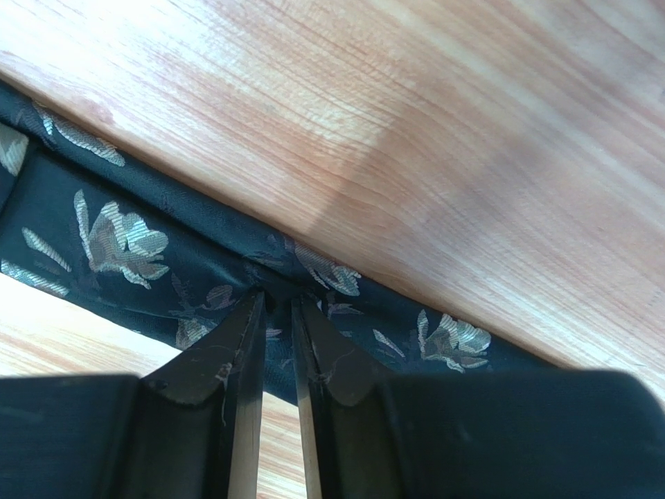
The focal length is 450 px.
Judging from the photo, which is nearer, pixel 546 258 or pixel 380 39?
pixel 380 39

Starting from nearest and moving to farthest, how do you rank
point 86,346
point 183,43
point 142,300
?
point 183,43 → point 142,300 → point 86,346

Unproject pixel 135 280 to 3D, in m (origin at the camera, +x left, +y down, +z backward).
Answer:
(0.064, 0.010, -0.139)

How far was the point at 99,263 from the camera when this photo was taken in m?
0.135

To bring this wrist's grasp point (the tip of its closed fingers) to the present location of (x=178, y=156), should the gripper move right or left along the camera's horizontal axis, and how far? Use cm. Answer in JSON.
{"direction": "left", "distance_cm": 2.6}

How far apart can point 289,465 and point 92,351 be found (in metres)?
0.118

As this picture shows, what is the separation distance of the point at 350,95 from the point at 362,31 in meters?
0.014

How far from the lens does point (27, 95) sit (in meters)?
0.112

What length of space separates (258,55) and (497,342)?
0.117 m

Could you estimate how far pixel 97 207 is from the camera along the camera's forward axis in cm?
12.7

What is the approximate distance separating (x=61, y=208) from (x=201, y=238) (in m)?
0.043

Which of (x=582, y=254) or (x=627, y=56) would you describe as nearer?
(x=627, y=56)

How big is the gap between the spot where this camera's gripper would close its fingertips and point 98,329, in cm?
8.6

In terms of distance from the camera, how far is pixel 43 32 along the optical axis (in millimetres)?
102

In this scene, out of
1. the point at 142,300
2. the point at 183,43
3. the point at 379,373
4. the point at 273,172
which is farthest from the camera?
the point at 142,300

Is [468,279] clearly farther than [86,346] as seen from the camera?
No

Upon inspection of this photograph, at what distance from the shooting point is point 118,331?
0.175 metres

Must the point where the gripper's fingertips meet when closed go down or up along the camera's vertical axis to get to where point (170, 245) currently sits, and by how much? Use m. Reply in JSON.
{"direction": "up", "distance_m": 0.018}

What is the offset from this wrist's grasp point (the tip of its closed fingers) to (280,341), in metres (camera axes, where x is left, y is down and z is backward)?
(0.001, 0.015, -0.003)

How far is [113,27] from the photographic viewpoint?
0.329 ft

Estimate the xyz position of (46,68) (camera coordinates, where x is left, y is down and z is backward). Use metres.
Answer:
(0.074, -0.047, -0.107)

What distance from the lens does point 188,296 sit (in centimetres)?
14.2

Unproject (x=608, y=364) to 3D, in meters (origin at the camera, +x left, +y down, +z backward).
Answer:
(-0.091, 0.038, -0.159)

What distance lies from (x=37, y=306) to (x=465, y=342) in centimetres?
16.5

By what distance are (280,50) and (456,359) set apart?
11.3 centimetres

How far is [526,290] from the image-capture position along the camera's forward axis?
14.2cm

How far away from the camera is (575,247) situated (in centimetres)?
13.0
